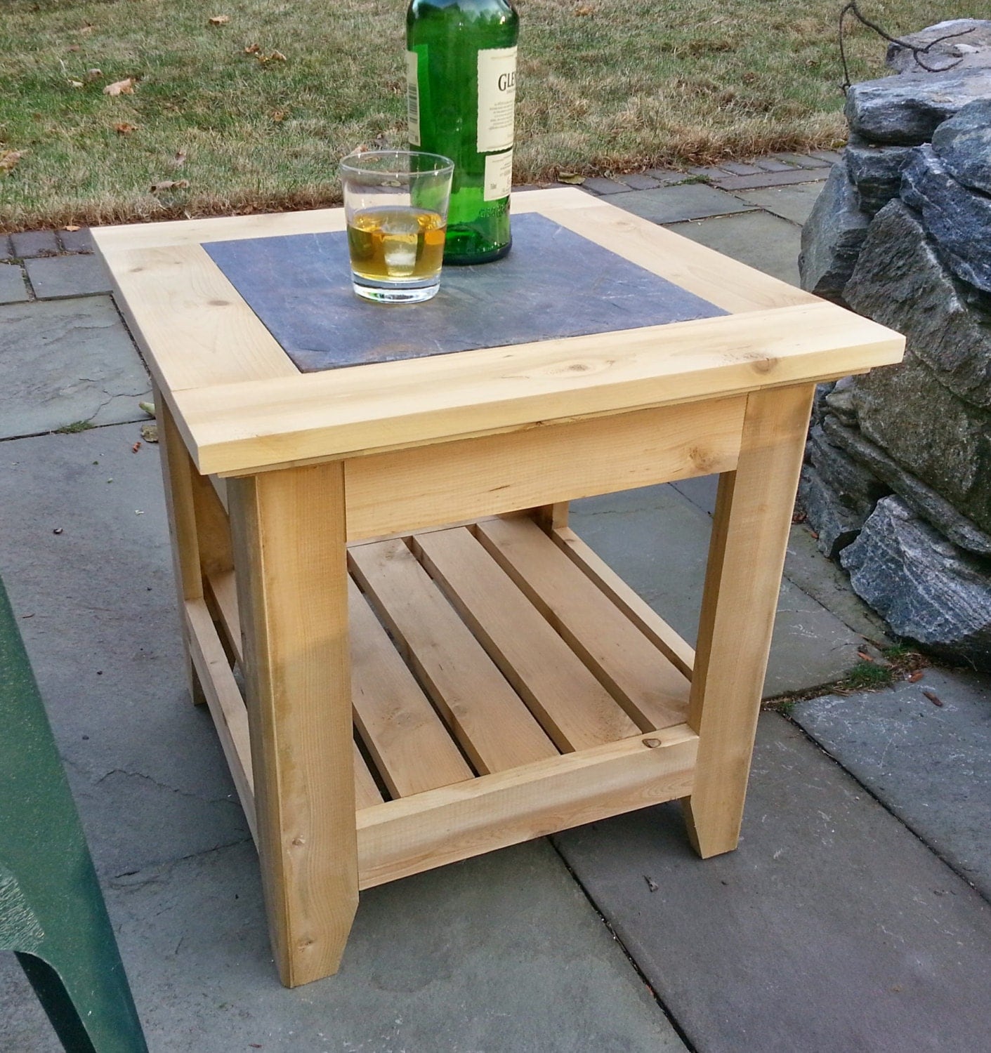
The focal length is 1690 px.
Q1. How wide is the clear drinking glass at pixel (396, 222) where the fingers would close on it (millimeters)?
A1. 65

Q2. Quick one: depth of the clear drinking glass at pixel (396, 222) (millimeters)?
A2. 1112

Q3. The slate tile inlay at pixel (461, 307) vs the clear drinking glass at pixel (396, 222): which is larger in real life?
A3. slate tile inlay

Q4. Give me the longest visible dimension of the table top at pixel (467, 383). Measure in millimeters.
A4. 473

Q5. How far would I have to move to get from the clear drinking glass at pixel (396, 222) to the slate tile inlay at pixel (461, 307) in a straight line (millimeters)?
A5. 71

